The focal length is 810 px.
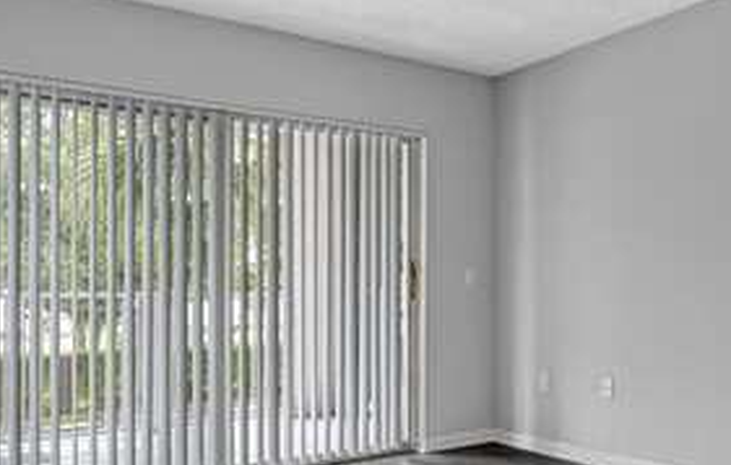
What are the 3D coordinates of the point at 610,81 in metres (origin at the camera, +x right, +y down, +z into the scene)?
(1.44, -0.89, 4.67)

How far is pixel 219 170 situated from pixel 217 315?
2.59 ft

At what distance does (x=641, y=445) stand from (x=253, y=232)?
2.48 metres

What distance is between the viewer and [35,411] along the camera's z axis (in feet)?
13.6

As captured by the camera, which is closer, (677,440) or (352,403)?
(677,440)

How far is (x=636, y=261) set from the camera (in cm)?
440

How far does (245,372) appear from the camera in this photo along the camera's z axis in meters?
4.67

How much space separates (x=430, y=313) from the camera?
17.4 feet

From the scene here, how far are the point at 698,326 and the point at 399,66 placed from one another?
2.53 metres

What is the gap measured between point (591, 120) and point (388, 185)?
1.34 metres

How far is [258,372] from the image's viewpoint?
4.70m

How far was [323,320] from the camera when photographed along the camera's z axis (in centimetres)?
497

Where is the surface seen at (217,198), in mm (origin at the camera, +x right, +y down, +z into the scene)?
(-764, -167, 4658)

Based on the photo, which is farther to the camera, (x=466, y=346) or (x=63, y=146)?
(x=466, y=346)

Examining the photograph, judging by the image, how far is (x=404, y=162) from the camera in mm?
5363

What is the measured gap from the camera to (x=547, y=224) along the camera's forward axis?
5.13 meters

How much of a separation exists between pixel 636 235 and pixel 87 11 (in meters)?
3.03

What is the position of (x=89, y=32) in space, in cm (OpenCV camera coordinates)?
(-129, -96, 440)

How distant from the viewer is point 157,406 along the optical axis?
4424mm

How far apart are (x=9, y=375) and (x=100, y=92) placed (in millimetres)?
1426

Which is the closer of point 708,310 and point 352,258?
point 708,310
